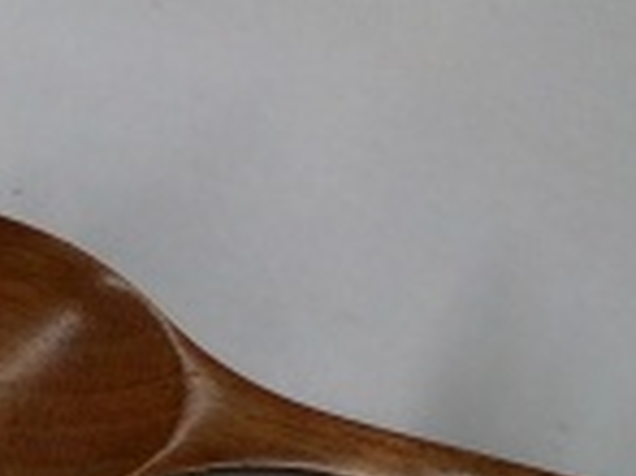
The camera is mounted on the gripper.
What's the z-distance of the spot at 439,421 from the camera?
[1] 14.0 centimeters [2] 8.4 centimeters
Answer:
[1] 14.0 centimeters
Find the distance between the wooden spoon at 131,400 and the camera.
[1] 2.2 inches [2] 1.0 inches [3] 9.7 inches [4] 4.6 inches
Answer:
[4] 4.6 inches
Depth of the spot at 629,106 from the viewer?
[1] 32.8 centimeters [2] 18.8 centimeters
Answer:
[2] 18.8 centimeters
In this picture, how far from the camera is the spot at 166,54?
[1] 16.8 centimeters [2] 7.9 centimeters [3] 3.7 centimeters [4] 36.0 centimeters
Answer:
[1] 16.8 centimeters
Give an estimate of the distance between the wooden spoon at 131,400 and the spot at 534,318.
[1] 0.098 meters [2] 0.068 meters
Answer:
[2] 0.068 meters
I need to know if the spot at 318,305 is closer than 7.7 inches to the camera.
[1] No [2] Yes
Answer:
[2] Yes
